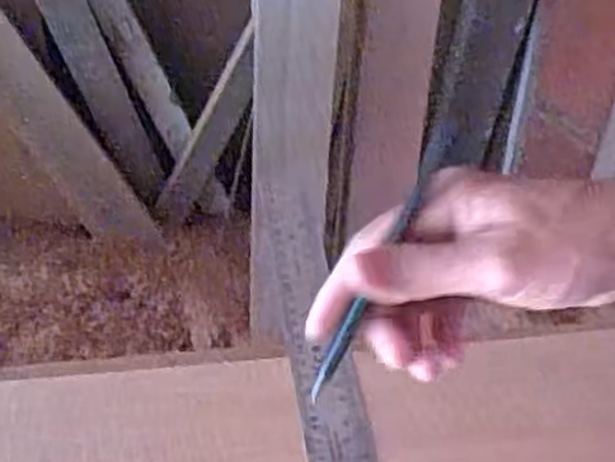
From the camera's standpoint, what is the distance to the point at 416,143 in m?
1.478

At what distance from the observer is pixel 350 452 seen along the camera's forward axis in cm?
43.5

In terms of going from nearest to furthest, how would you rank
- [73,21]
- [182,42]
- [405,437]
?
1. [405,437]
2. [73,21]
3. [182,42]

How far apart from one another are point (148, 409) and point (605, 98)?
1.223 meters

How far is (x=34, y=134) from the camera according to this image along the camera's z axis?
1331mm

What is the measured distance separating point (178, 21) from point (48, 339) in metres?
0.563

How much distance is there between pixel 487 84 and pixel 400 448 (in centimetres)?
109.8

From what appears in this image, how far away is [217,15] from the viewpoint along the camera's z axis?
141.7 centimetres

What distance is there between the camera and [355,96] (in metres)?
1.396

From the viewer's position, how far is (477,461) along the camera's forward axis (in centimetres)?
43.8

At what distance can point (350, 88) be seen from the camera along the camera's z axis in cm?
139.0

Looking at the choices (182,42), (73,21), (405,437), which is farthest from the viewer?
(182,42)

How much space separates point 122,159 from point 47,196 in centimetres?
13.9

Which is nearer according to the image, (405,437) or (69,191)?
(405,437)

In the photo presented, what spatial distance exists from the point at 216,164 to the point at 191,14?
0.858 feet

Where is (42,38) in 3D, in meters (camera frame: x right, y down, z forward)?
(-0.402, -0.291, 1.257)

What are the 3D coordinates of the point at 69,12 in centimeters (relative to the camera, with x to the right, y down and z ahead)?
(-36.2, -33.2, 126.1)

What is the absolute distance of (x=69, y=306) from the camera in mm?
1291

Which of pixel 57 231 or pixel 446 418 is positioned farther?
pixel 57 231

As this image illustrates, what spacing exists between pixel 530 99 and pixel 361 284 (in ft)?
3.889

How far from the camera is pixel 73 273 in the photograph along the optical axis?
1.320m

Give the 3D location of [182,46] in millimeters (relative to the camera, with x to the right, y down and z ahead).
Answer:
(-212, -312, 1414)

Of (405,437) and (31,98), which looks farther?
(31,98)
